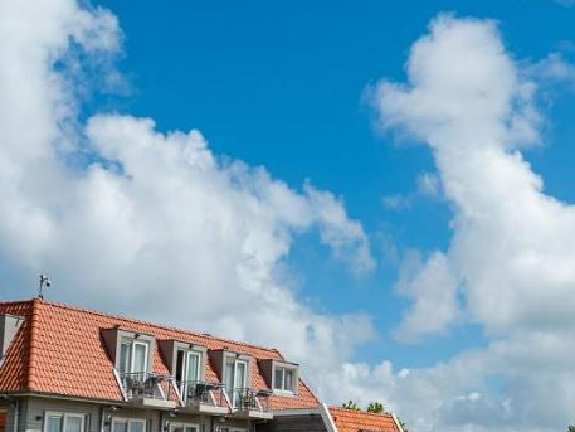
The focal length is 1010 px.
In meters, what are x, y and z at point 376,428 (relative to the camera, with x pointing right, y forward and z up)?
(5.66, 63.65, -13.53)

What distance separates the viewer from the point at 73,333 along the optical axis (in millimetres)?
50939

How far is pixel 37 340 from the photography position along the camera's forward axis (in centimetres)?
4826

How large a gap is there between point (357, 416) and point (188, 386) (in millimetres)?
13339

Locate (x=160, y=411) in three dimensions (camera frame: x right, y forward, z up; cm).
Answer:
(-632, 5323, -1004)

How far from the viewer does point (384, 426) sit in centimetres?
6481

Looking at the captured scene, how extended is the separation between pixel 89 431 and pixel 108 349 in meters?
4.67

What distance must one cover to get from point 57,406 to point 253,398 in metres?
13.2

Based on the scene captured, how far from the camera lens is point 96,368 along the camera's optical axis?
165 ft

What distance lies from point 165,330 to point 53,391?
11.0m

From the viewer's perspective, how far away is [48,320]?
165 feet

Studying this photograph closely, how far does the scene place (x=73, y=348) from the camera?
1974 inches

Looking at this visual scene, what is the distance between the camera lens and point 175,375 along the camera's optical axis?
54806 millimetres

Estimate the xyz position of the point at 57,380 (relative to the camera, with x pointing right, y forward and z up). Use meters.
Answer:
(-10.01, 47.21, -7.42)

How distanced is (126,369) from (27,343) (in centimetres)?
552

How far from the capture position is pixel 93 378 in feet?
163

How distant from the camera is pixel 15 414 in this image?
152 feet
